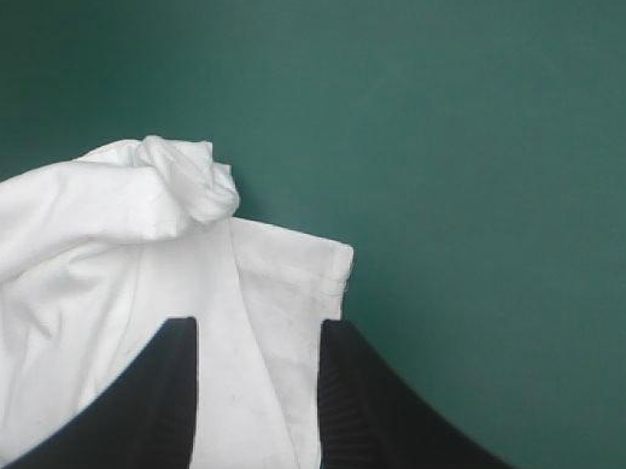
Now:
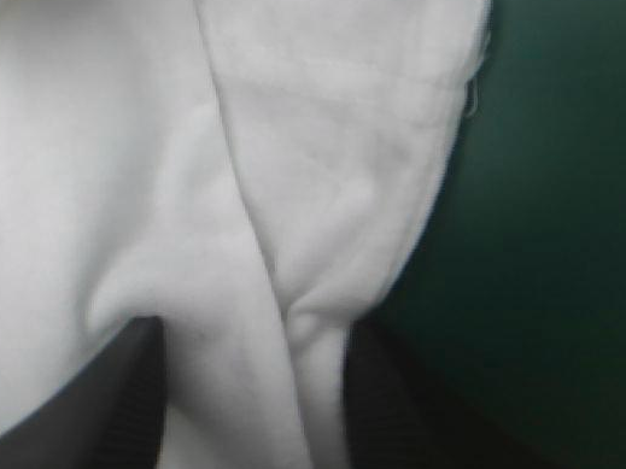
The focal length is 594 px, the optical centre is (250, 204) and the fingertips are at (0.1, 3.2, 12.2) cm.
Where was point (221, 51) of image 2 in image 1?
[241, 257]
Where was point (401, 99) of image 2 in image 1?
[324, 285]
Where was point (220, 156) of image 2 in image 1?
[239, 302]
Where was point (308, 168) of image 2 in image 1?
[277, 311]
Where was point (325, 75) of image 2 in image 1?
[288, 273]
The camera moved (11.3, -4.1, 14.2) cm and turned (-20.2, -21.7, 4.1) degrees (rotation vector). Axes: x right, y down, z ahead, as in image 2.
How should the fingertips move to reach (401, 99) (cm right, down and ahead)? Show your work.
Match in image 1: (324, 285)
Lens distortion: small
Corrected for the turn = (324, 285) rotated by (20.2, 21.7, -4.1) degrees = (581, 51)
Disparity in x = 581 - 401 = 180 px
Pixels from centre = 581 - 250 = 331 px
Depth = (focal length · move right - pixels from centre · move ahead) / disparity = (594 · 11.3 - 331 · 14.2) / 180 = (6712.2 - 4700.2) / 180 = 2012 / 180 = 11.2 cm
Right of the camera = (x - centre x) · depth / focal length = (401 - 250) · 11.2 / 594 = 2.8 cm
Down from the camera = (y - centre y) · depth / focal length = (99 - 204) · 11.2 / 594 = -2.0 cm
Offset = (right, down, depth) - fingertips = (2.8, -2.0, 11.2) - (0.1, 3.2, 12.2) = (2.7, -5.2, -1.0) cm
Is that point where the fingertips would close? no
